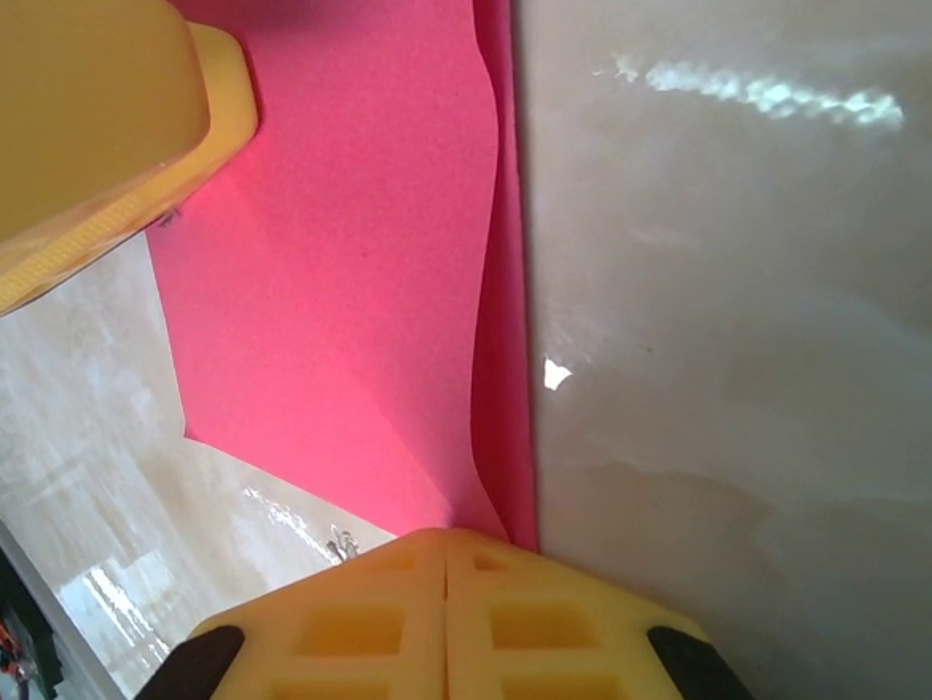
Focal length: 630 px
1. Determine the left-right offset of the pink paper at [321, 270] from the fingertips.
Left 2 centimeters
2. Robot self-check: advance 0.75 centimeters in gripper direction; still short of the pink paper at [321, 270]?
Yep
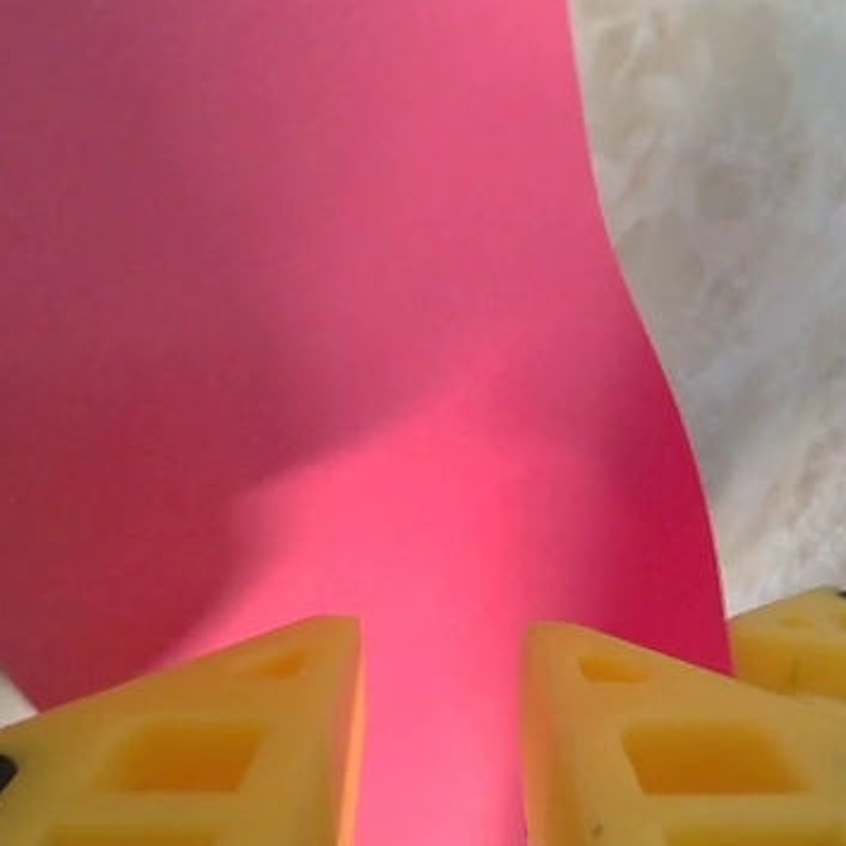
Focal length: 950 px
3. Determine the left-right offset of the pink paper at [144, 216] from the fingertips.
Left 3 centimeters
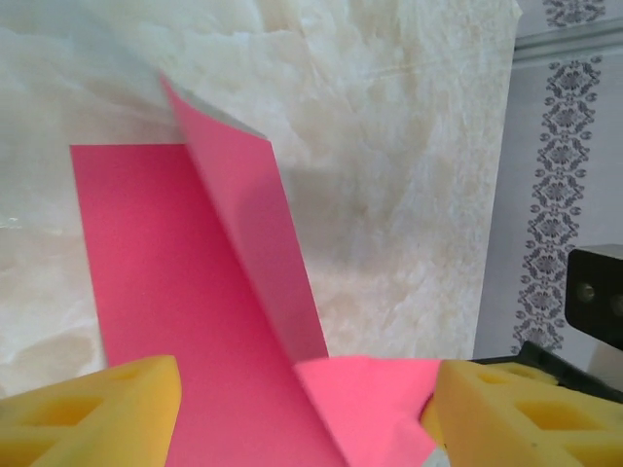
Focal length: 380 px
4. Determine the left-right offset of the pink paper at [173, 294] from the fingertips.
Left 6 centimeters
